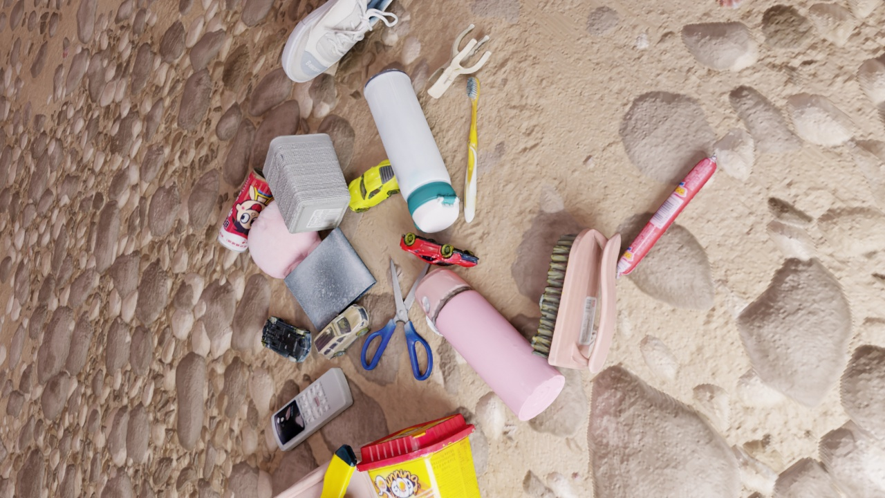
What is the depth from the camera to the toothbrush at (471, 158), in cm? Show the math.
Opposite edges: (473, 76), (469, 222)
Real size parallel to the image plane ~ 18.2 cm
Size in pixels = sqrt((473 - 469)**2 + (222 - 76)**2) = 146 px
Focal length ~ 630 px
Distance from the camera = focal length * real size / size in pixels = 630 * 18.2 / 146 = 78.5 cm
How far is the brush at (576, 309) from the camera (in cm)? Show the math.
Opposite edges: (593, 229), (565, 368)
Real size parallel to the image plane ~ 14.6 cm
Size in pixels = sqrt((593 - 565)**2 + (368 - 229)**2) = 142 px
Distance from the camera = focal length * real size / size in pixels = 630 * 14.6 / 142 = 64.8 cm
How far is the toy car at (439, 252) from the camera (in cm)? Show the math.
Opposite edges: (400, 241), (476, 264)
Real size parallel to the image plane ~ 9.8 cm
Size in pixels = sqrt((476 - 400)**2 + (264 - 241)**2) = 79 px
Distance from the camera = focal length * real size / size in pixels = 630 * 9.8 / 79 = 78.2 cm
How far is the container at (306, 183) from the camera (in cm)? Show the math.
Opposite edges: (306, 134), (306, 232)
Real size parallel to the image plane ~ 13.9 cm
Size in pixels = 232 - 134 = 98 px
Distance from the camera = focal length * real size / size in pixels = 630 * 13.9 / 98 = 89.4 cm
